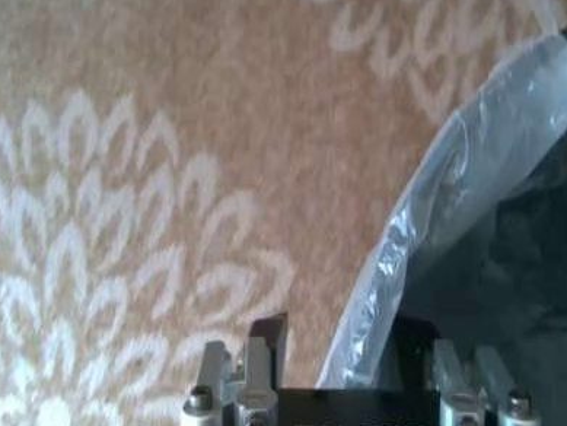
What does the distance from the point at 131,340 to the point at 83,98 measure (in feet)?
0.591

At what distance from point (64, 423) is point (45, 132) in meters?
0.202

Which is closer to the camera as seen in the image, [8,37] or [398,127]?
[398,127]

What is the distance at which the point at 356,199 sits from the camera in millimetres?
407

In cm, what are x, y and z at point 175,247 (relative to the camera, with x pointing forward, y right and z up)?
(43.2, -9.5, -2.2)

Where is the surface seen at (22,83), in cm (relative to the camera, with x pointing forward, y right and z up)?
(47.8, -25.5, 9.6)

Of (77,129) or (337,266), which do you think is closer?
(337,266)

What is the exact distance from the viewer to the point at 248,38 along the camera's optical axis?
0.443m

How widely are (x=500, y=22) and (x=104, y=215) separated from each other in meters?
0.383

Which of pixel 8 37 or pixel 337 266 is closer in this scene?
pixel 337 266

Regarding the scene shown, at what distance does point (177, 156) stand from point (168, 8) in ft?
0.371

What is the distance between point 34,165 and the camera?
465 millimetres

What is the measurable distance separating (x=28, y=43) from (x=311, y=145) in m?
0.297

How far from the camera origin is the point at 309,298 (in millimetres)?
405

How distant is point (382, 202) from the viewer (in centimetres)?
40.3

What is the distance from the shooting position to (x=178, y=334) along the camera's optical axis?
0.421 meters

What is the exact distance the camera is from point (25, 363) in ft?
1.449

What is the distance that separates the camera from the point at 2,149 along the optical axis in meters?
0.473

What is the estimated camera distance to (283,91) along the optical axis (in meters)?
0.431

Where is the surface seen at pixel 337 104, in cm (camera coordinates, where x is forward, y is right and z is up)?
(42.1, 4.9, 7.4)

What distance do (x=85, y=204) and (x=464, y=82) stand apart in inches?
13.97
